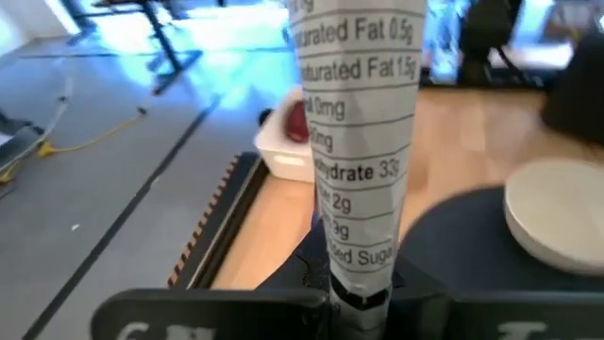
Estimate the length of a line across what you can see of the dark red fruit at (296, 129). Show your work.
Physical size ≈ 7.7 cm
Opposite edges: (292, 106), (299, 143)
Size in the image = √((299 - 292)² + (143 - 106)²) = 38 px
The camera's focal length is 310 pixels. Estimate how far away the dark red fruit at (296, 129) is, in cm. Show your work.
Depth = focal length × physical size / size in the image = 310 × 7.7 / 38 = 62.8 cm
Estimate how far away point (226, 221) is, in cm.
51.8
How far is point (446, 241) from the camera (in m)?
0.436
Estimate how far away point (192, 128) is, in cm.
229.7
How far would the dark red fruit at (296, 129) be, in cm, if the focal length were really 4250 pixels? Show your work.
Depth = focal length × physical size / size in the image = 4250 × 7.7 / 38 = 861.2 cm
